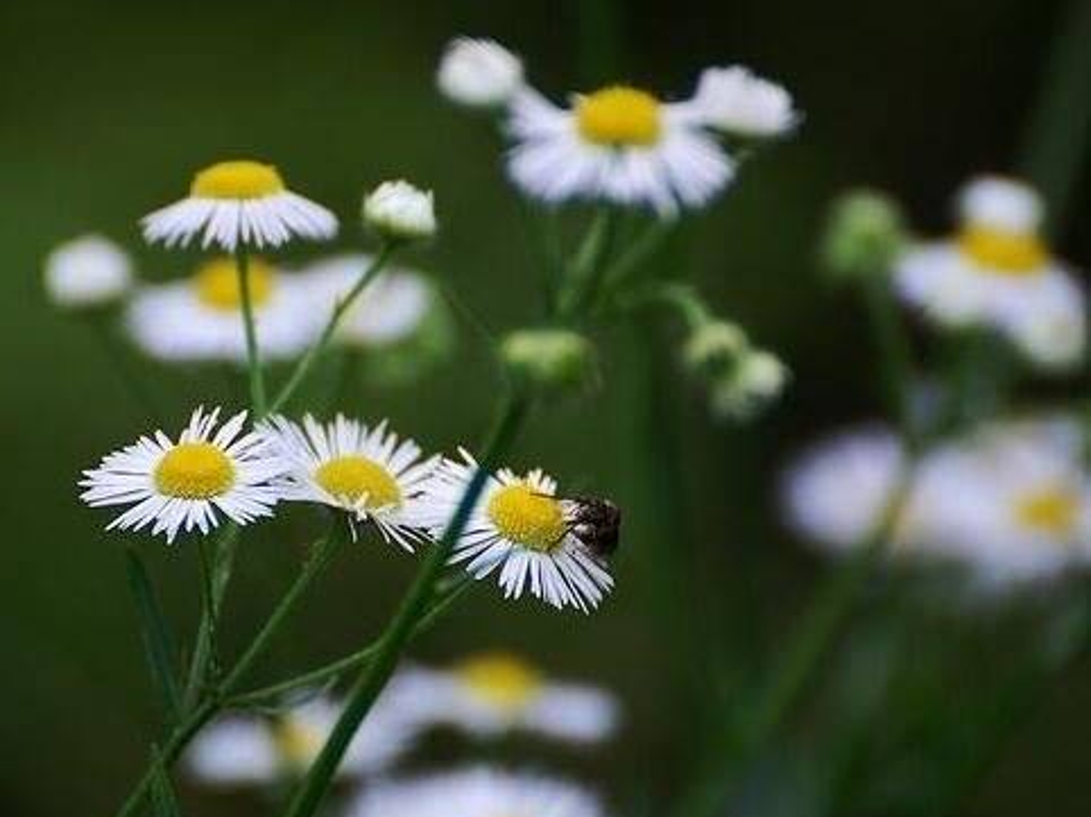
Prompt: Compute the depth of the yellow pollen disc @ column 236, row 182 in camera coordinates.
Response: Roughly 11.4 inches.

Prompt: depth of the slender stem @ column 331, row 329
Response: About 10.4 inches.

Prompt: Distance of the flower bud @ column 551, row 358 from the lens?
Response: It's 9.3 inches away.

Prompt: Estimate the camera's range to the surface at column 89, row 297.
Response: 14.2 inches, roughly.

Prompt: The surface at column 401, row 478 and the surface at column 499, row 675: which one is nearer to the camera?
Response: The surface at column 401, row 478 is in front.

